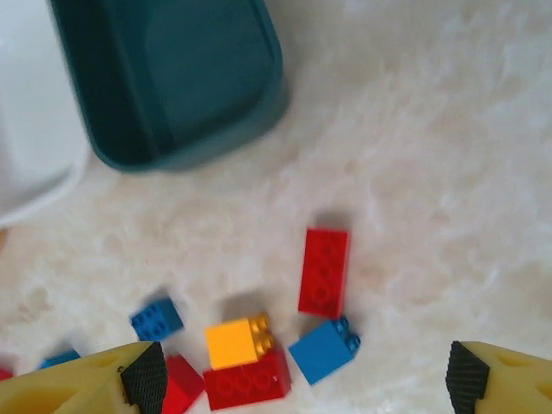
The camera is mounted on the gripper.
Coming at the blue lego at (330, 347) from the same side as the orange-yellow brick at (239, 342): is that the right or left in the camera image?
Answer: left
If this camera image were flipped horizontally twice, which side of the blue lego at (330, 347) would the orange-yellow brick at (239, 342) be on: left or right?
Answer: left
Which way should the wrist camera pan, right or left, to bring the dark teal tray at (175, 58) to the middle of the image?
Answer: left
